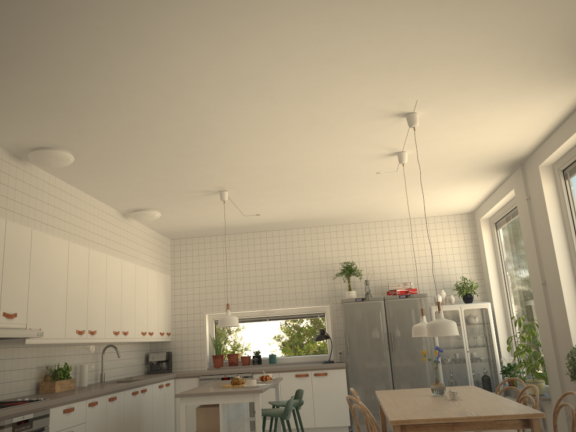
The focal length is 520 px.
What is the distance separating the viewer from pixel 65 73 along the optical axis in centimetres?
309

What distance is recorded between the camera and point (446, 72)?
11.1 ft

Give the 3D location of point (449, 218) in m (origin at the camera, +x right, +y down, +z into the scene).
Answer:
(2.35, 0.04, 7.55)

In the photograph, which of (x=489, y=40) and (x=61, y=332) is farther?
(x=61, y=332)

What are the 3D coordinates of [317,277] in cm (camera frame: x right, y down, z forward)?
(43, 90, 758)

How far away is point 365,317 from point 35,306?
4.08 m

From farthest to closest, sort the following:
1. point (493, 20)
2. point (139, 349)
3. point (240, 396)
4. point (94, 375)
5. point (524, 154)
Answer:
point (139, 349)
point (94, 375)
point (524, 154)
point (240, 396)
point (493, 20)

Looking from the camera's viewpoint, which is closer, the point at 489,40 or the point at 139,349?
the point at 489,40

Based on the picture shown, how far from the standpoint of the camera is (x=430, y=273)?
24.3 ft

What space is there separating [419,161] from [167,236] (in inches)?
163

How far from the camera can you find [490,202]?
6.69 meters

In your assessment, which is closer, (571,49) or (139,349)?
(571,49)

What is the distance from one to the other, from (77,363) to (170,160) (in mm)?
2589

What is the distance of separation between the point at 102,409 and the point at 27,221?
1.91 metres

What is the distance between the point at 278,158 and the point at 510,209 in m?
3.32

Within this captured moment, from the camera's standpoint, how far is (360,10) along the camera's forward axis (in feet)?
8.77

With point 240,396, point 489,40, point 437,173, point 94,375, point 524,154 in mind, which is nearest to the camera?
point 489,40

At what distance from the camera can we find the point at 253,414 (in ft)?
22.0

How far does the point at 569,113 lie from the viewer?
4182 mm

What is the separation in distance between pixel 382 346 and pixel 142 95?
4728 mm

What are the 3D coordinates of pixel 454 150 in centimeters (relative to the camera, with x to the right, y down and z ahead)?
(157, -61, 487)

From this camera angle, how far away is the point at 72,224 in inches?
200

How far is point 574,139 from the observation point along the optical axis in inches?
171
